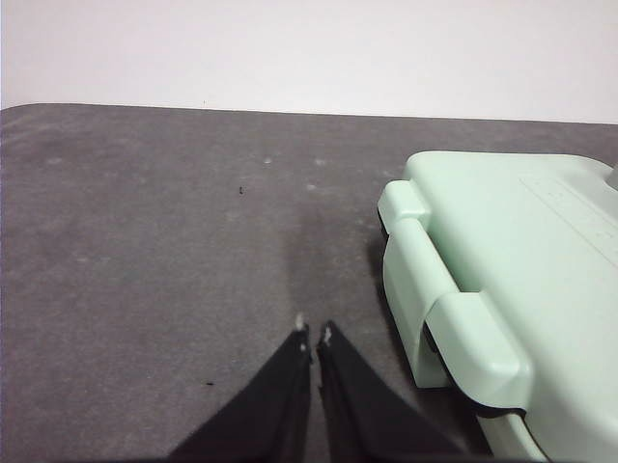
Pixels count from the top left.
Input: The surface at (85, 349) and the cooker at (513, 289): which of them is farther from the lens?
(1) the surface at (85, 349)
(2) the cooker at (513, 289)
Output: 1
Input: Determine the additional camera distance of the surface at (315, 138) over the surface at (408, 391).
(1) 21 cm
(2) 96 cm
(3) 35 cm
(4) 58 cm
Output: 3
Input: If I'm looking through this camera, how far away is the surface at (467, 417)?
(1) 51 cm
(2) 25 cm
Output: 2
